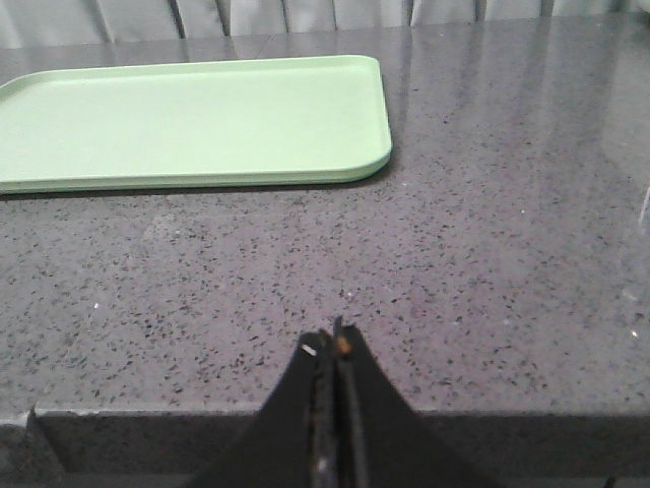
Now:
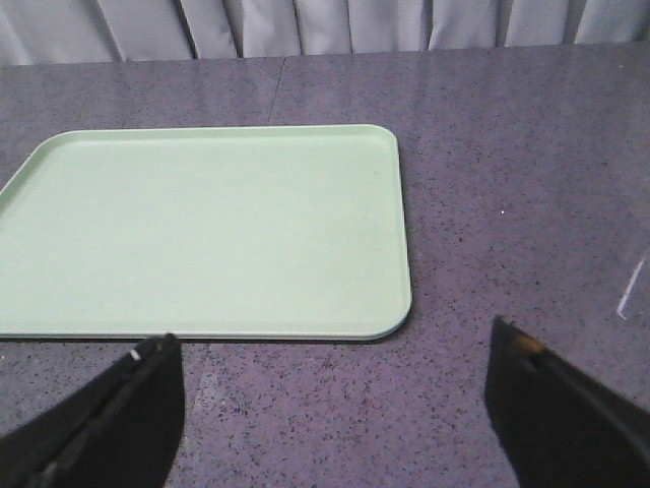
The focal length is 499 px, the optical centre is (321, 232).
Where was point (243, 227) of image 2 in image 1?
[215, 120]
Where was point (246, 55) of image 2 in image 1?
[232, 33]
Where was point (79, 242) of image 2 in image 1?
[40, 135]
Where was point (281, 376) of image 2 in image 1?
[246, 213]
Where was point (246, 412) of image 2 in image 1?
[202, 237]
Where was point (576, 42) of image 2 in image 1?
[554, 14]
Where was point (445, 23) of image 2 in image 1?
[424, 1]
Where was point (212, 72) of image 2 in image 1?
[199, 44]
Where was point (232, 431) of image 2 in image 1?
[184, 250]
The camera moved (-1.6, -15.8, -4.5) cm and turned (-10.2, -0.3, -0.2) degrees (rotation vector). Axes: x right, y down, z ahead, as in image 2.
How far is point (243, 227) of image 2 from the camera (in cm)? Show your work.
In image 1: (215, 120)
Lens distortion: small
With the camera's turn undone = (215, 120) rotated by (10.2, 0.3, 0.2) degrees = (212, 22)
Shift in y = 22 - 227 = -205 px
Pixels from centre = 22 - 232 = -210 px
Depth = (focal length * move down - pixels from centre * move ahead) / shift = (499 * (-15.8) - (-210) * (-4.5)) / (-205) = (-7884.2 - 945) / (-205) = -8829.2 / (-205) = 43.1 cm
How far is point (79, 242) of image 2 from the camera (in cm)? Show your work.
In image 1: (40, 135)
Lens distortion: small
With the camera's turn undone = (40, 135) rotated by (10.2, 0.3, 0.2) degrees = (29, 38)
Shift in y = 38 - 242 = -204 px
Pixels from centre = 38 - 232 = -194 px
Depth = (focal length * move down - pixels from centre * move ahead) / shift = (499 * (-15.8) - (-194) * (-4.5)) / (-204) = (-7884.2 - 873) / (-204) = -8757.2 / (-204) = 42.9 cm
